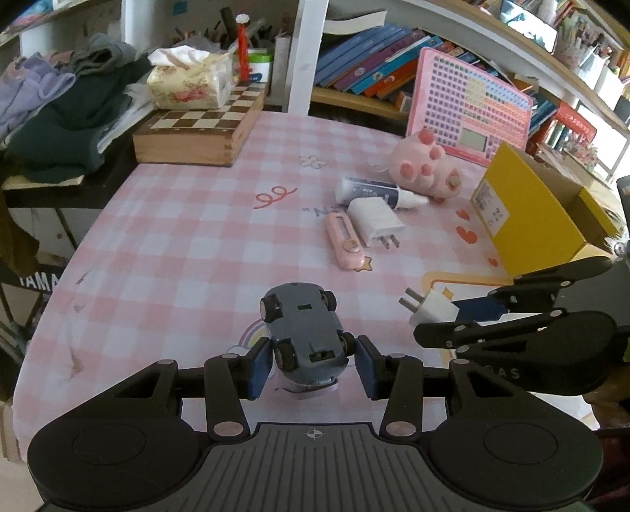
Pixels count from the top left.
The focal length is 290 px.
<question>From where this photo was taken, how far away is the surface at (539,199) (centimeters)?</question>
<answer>roughly 27.0 centimeters</answer>
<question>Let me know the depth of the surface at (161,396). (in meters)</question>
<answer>roughly 0.069 meters</answer>
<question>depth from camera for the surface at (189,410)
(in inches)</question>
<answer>roughly 6.7 inches</answer>
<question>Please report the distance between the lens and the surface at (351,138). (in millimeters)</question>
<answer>roughly 476 millimeters</answer>
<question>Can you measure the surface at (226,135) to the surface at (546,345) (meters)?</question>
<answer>roughly 0.368 meters</answer>
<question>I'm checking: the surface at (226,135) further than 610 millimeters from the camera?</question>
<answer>no</answer>
